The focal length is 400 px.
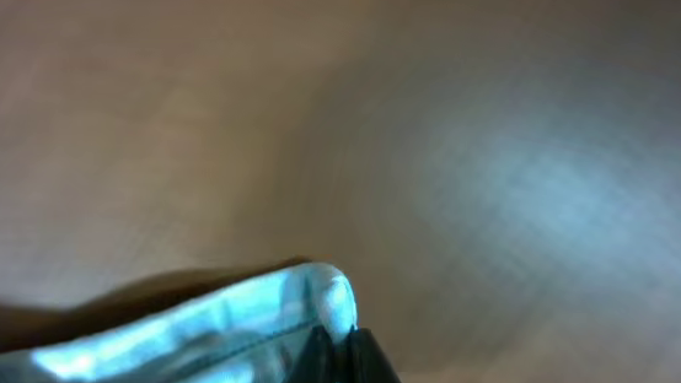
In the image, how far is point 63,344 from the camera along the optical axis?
89 mm

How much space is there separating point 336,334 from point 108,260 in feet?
0.184

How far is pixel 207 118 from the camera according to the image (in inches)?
3.68

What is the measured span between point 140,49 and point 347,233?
0.210 ft

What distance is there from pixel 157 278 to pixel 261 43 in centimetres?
6.0

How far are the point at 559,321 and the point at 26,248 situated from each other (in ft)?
0.459

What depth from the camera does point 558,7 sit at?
0.351 ft

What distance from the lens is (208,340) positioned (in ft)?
0.311

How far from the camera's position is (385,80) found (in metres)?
0.100

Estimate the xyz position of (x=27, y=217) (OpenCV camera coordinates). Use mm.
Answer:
(-69, 6, 88)

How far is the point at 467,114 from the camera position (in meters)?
0.105

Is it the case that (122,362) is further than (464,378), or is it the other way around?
(464,378)

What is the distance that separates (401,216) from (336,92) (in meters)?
0.036

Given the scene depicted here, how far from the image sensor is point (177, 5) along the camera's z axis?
0.090 meters

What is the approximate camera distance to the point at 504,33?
0.105m

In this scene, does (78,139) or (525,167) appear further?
(525,167)

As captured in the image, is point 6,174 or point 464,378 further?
point 464,378

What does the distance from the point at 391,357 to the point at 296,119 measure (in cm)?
6.8

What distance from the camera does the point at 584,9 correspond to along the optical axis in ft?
0.355

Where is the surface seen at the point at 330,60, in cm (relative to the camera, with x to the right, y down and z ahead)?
(-0.2, -3.2, 9.7)

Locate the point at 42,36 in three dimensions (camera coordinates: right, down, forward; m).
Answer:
(-0.063, -0.033, 0.086)
